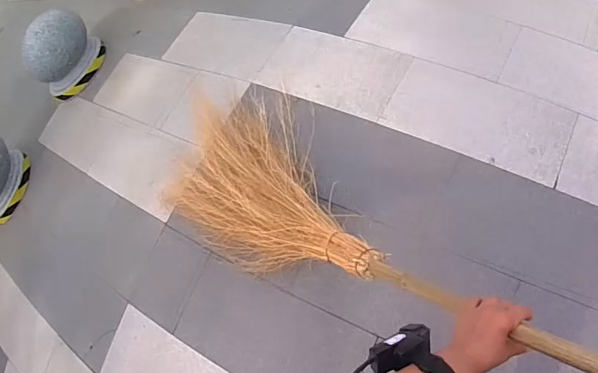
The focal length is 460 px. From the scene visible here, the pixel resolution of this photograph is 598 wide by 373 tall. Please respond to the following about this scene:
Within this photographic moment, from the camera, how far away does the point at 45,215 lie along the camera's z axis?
6.194ft

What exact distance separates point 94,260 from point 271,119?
893 mm

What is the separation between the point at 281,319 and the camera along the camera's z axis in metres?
1.36

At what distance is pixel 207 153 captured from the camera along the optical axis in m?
1.56

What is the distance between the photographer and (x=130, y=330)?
4.938 ft

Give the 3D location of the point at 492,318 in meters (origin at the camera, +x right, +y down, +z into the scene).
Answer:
(0.210, 0.148, 0.465)

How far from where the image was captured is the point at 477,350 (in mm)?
443

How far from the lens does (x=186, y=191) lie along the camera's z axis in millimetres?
1481

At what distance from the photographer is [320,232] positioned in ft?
3.19

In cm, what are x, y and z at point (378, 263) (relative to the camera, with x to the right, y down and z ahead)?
(13.5, 13.1, 77.8)

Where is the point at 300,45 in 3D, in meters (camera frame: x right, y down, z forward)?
(-0.015, -0.554, 1.778)

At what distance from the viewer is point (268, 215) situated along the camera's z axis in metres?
1.12

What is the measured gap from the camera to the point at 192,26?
218.7 centimetres

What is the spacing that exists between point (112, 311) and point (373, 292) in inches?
38.57

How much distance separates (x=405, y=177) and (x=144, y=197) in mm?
981
